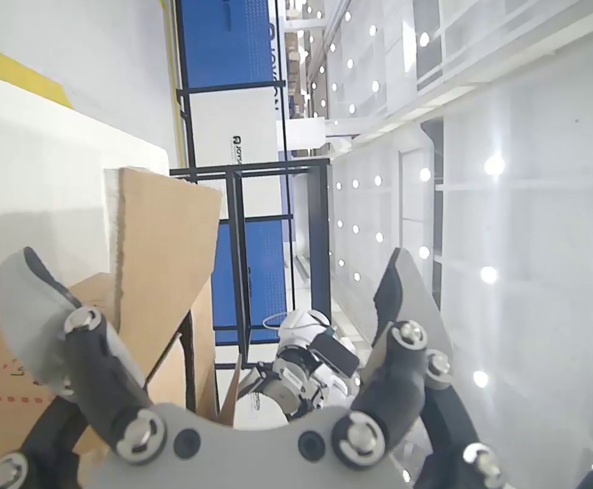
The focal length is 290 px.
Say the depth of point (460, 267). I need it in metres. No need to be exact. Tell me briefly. About 4.7m from the camera.
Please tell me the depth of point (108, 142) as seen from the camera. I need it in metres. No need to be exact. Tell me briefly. 0.4m, roughly.
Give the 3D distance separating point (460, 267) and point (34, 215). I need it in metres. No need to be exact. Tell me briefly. Best guess: 5.2m.
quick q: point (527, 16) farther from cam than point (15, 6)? yes
